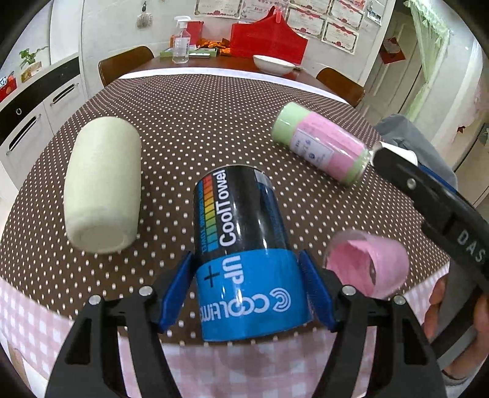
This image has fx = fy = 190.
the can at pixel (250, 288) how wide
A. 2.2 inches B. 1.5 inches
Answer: A.
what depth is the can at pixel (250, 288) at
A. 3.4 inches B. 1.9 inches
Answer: A.
